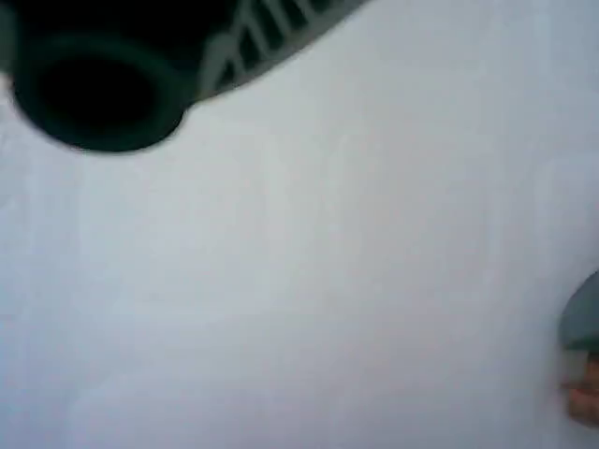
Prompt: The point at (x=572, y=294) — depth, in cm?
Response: 25.7

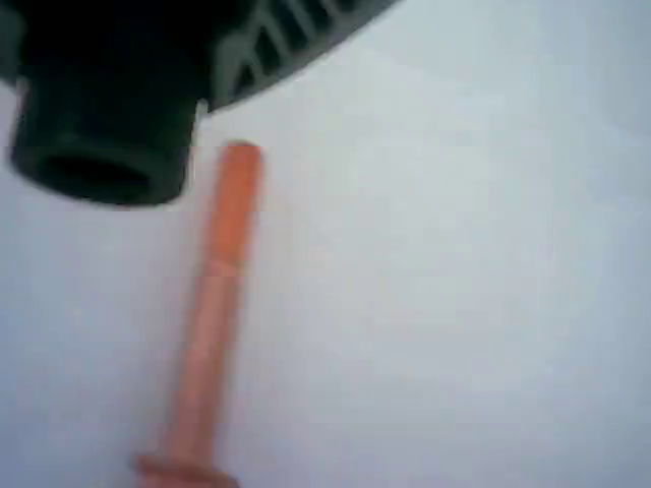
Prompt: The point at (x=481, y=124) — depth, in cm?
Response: 20.9

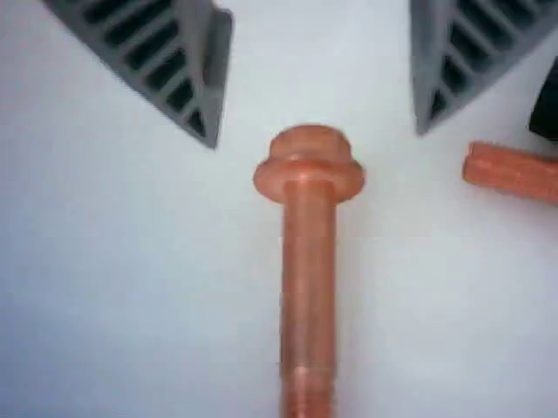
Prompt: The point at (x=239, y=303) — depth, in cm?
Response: 20.6

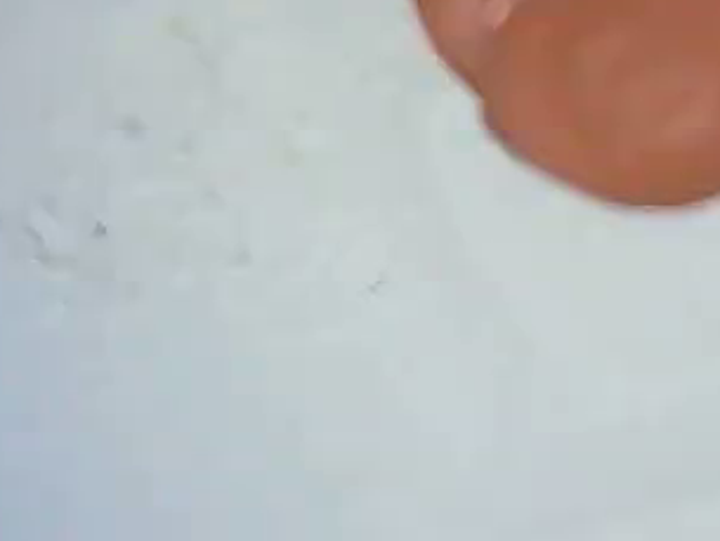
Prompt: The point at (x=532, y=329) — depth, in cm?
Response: 27.5

